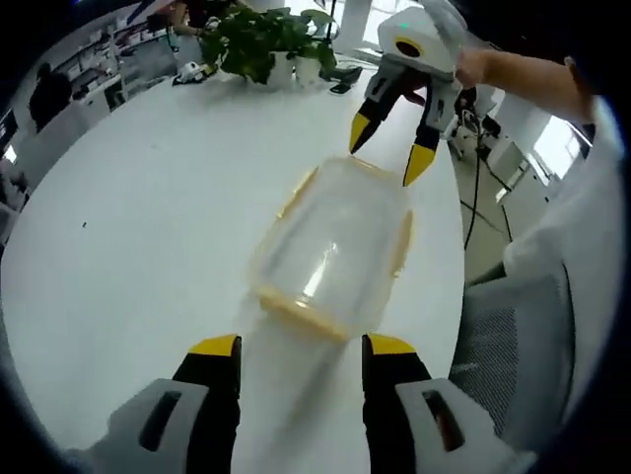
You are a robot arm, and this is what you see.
[request] How far does the white table at 148,197 lie from the point of view of this shot in millimetres? Roughly is fine.
[reply] Approximately 244 mm.
[request] In this picture, how far from the camera is the yellow latch at 401,242 in millimetres? Roughly is fine.
[reply] About 266 mm from the camera.
[request] In this photo, does the spot at 419,182 lie less than 500 mm from the point the shot was taken from?
[reply] yep
[request] the spot at 244,350 further from lens than the spot at 244,119
[reply] nope
[request] Check if the spot at 223,299 is closer to camera than the spot at 294,410.
[reply] nope
[request] What depth does the camera see the spot at 170,317 at in millimetres? Roughly is fine.
[reply] The spot at 170,317 sits about 172 mm away.
[request] Work out how far the spot at 298,296 is from the camera's viewpoint. I need it in millimetres. Roughly is fine.
[reply] Roughly 209 mm.
[request] Measure how far the yellow latch at 401,242 and the white table at 148,197 are from each other. I need it in millimetres. Roughly is fine.
[reply] Approximately 378 mm.
